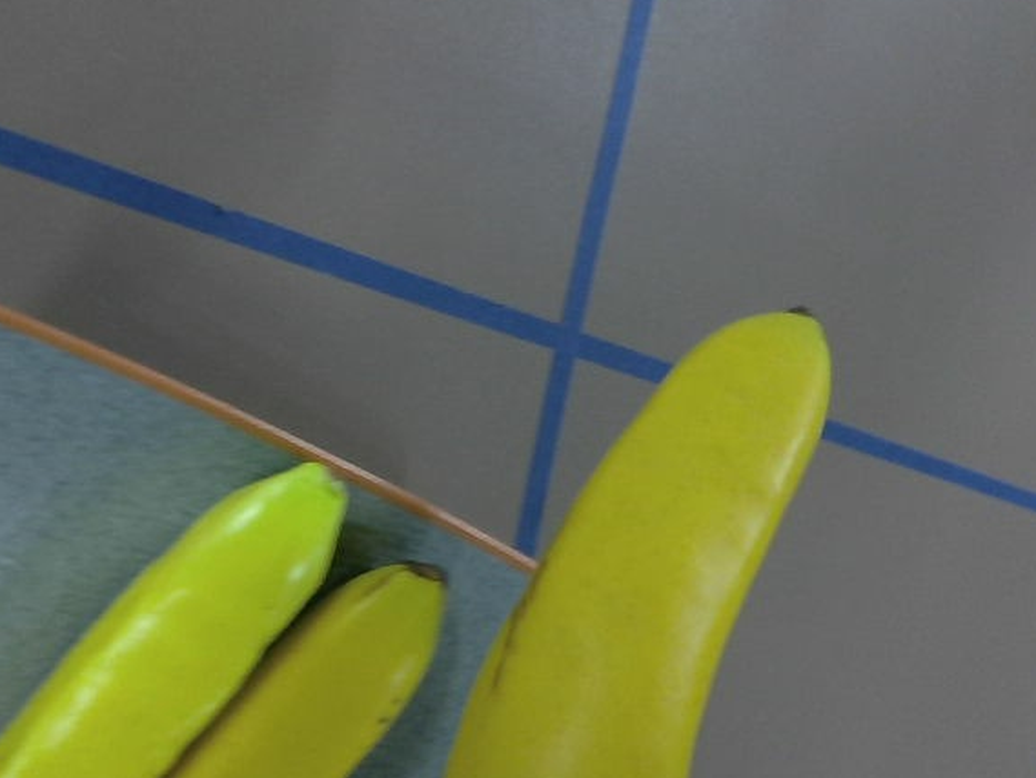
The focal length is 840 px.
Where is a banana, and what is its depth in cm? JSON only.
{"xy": [583, 711], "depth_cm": 12.3}
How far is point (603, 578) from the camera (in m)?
0.13
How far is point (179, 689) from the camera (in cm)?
19.4
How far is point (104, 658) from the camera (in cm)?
19.0
